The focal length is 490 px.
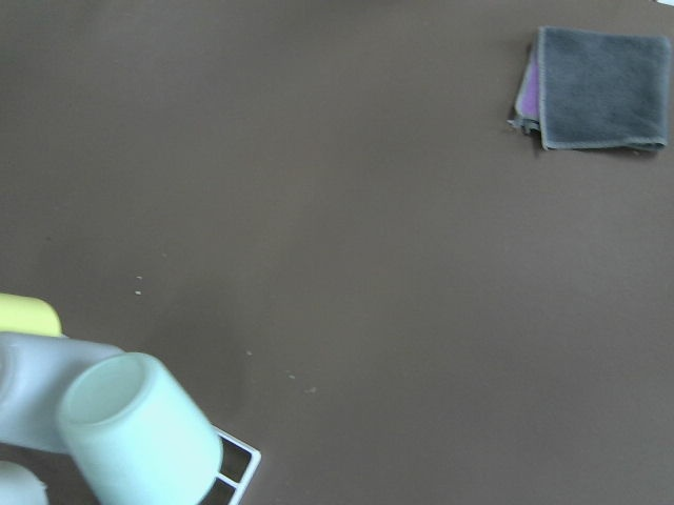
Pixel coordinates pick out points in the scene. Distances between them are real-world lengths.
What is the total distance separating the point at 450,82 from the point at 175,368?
1.234 feet

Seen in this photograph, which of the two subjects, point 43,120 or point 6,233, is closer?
point 6,233

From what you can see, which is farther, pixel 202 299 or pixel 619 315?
pixel 202 299

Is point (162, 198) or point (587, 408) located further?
point (162, 198)

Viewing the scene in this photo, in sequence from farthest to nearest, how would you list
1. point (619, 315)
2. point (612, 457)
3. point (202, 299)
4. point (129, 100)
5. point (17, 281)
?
point (129, 100) > point (17, 281) > point (202, 299) > point (619, 315) > point (612, 457)

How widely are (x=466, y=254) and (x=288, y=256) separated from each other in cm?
15.8

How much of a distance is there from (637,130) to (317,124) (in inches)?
11.58

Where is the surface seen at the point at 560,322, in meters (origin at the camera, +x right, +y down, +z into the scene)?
(0.179, 0.058, 0.392)

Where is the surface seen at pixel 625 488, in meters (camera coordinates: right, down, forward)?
(0.205, 0.170, 0.346)

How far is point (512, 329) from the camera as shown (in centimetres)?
39.5

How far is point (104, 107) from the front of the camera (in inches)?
21.12

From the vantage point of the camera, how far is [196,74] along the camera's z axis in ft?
1.758

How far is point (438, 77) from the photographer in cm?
49.1

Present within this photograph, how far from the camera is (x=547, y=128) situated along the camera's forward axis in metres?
0.448

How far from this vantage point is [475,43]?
0.500m

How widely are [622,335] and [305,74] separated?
38.6 centimetres

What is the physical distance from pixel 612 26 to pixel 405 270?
1.078 feet

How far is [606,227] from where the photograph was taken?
0.415 meters

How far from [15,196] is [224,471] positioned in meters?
0.364

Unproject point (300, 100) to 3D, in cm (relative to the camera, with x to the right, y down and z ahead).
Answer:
(-3.9, -15.6, 50.4)

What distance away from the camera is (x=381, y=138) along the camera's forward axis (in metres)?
0.475

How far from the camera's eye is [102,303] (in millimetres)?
452

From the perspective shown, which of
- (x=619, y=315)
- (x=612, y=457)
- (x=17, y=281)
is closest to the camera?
(x=612, y=457)
